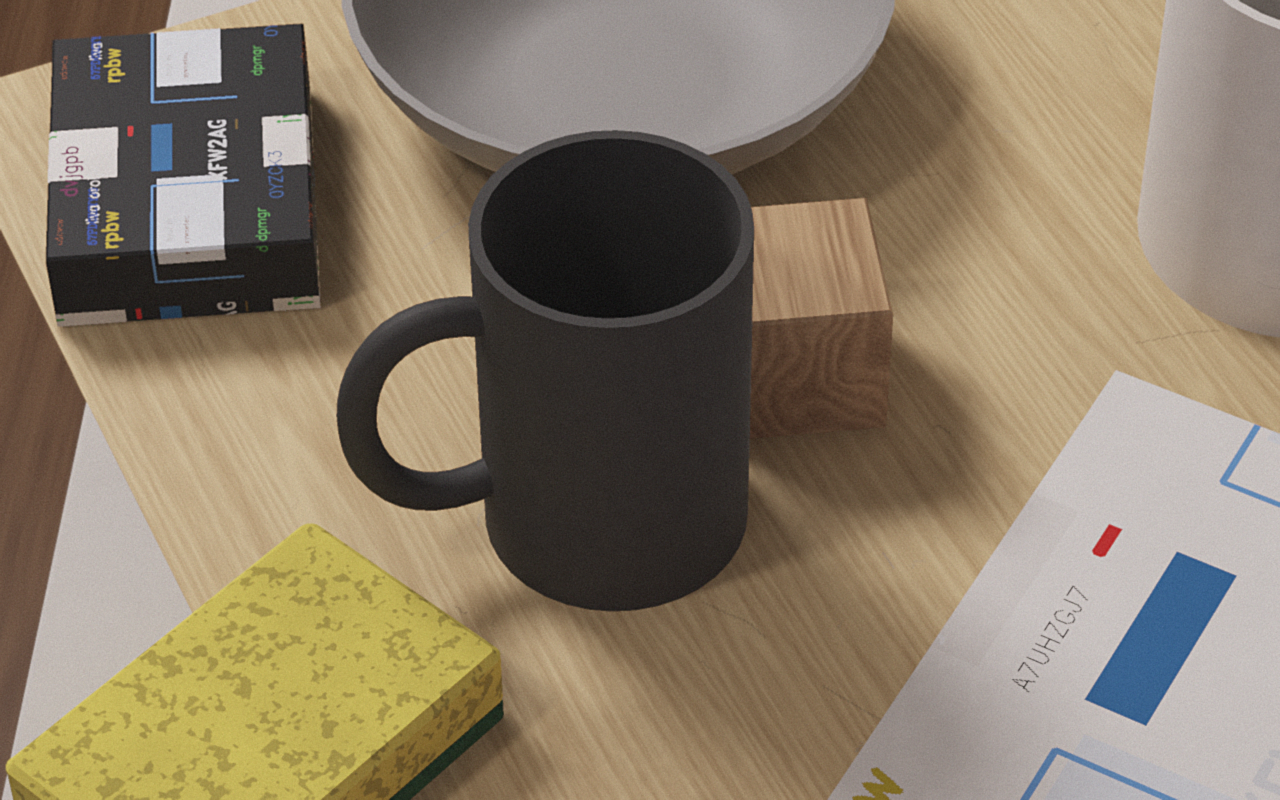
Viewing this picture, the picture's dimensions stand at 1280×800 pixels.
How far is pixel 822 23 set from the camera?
101.5 centimetres

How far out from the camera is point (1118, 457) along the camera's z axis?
0.916 meters

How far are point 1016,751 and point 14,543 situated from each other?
3.313 feet

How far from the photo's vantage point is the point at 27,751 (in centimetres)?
82.0

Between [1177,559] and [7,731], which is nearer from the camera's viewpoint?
[1177,559]

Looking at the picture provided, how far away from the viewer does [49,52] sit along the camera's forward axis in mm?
2035

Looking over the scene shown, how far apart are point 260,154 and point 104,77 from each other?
57 millimetres

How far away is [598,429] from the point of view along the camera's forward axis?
833mm

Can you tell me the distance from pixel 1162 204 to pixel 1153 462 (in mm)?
77

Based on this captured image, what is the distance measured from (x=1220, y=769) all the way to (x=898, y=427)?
135mm

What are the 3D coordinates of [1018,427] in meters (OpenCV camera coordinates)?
(0.100, 0.007, 0.924)

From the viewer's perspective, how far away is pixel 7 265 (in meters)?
1.912

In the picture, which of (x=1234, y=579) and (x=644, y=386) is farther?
(x=1234, y=579)

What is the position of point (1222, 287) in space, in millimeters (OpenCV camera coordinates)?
(158, -30, 943)

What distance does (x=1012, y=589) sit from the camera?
0.885 m

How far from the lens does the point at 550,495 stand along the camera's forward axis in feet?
2.807

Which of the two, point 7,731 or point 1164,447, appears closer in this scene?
point 1164,447

